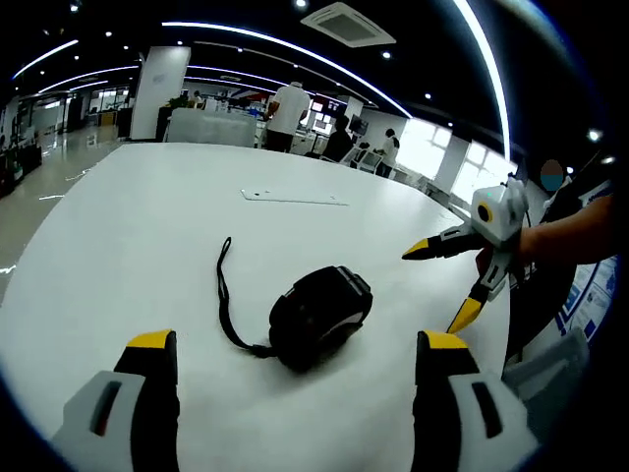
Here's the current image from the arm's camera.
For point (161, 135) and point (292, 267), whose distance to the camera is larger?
Point (161, 135).
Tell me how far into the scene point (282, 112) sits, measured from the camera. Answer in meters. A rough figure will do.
Approx. 2.5 m.
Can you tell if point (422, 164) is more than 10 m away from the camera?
No.
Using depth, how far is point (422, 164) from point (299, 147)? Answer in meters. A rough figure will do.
Approx. 4.2 m.
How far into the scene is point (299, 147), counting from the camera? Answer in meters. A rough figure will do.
Approx. 3.5 m.
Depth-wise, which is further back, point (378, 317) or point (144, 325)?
Point (378, 317).
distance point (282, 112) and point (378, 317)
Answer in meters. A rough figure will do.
Approx. 3.0 m.
